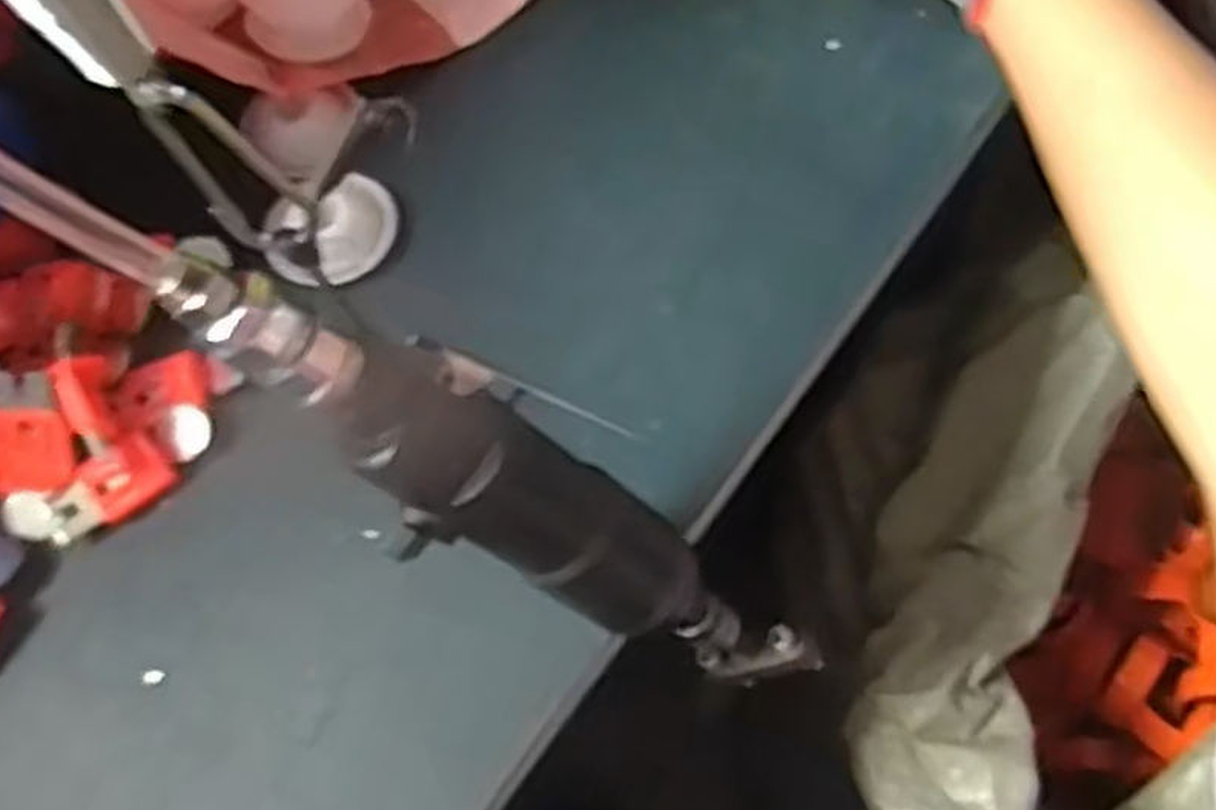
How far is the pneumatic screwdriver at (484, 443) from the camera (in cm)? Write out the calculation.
Opposite edges: (189, 251), (747, 681)
Physical size parallel to the image plane ≈ 21.3 cm
Apparent size = sqrt((747 - 189)^2 + (681 - 251)^2) = 704 px
Focal length ≈ 1120 px
Depth = focal length * physical size / apparent size = 1120 * 21.3 / 704 = 33.9 cm
